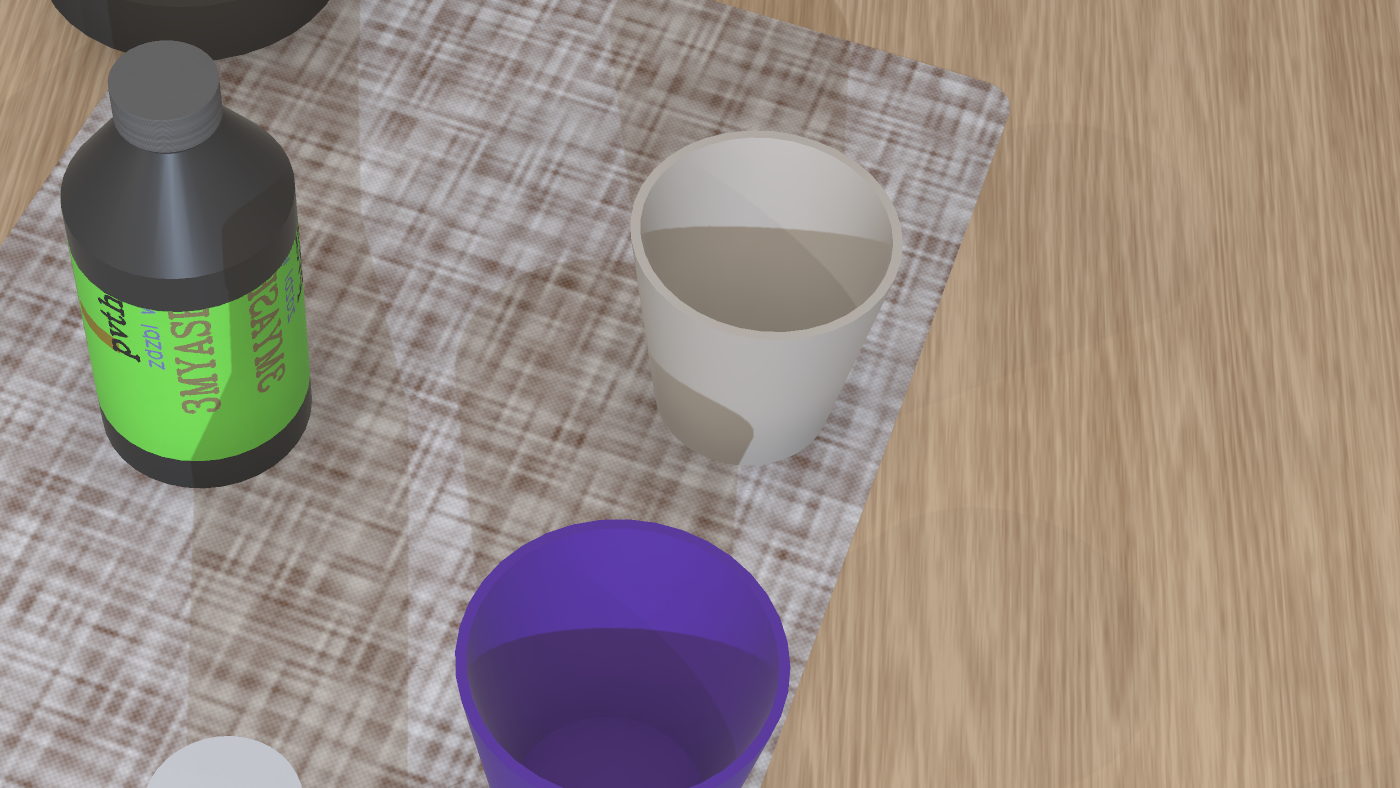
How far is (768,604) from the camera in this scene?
67.8 cm

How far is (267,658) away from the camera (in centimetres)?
75.4

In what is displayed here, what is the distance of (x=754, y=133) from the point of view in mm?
784

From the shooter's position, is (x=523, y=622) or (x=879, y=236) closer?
(x=523, y=622)

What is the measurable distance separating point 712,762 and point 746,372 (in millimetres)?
117

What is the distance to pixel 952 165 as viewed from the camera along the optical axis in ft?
2.93

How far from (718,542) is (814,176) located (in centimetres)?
11.9

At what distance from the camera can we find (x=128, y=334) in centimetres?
72.9

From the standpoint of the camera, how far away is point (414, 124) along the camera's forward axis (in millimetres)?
886

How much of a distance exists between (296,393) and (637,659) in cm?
14.3

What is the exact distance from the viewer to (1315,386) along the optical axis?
847 mm

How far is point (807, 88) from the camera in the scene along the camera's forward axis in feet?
2.99

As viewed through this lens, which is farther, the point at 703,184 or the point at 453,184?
the point at 453,184

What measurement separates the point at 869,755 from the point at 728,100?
26.6 centimetres

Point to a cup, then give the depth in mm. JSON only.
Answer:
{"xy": [763, 270], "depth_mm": 822}

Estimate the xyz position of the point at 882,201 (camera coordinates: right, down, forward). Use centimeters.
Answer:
(5.6, -5.9, 77.2)

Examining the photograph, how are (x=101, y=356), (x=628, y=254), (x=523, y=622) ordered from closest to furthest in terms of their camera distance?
(x=523, y=622), (x=101, y=356), (x=628, y=254)

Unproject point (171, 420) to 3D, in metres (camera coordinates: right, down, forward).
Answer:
(-0.160, 0.008, 0.759)
